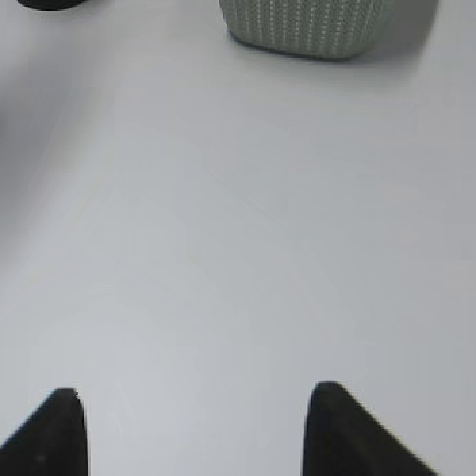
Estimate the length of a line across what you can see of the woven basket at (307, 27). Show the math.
Actual size ≈ 11.5 cm
Edge pixels: (230, 29), (380, 29)
Size in pixels = 380 - 230 = 150 px
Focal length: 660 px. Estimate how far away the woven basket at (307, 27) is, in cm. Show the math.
Distance = focal length * actual size / size in pixels = 660 * 11.5 / 150 = 50.6 cm
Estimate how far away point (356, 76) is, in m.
0.513
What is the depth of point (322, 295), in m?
0.400
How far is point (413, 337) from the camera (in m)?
0.382
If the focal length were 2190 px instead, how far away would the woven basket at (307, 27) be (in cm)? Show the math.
Distance = focal length * actual size / size in pixels = 2190 * 11.5 / 150 = 167.9 cm
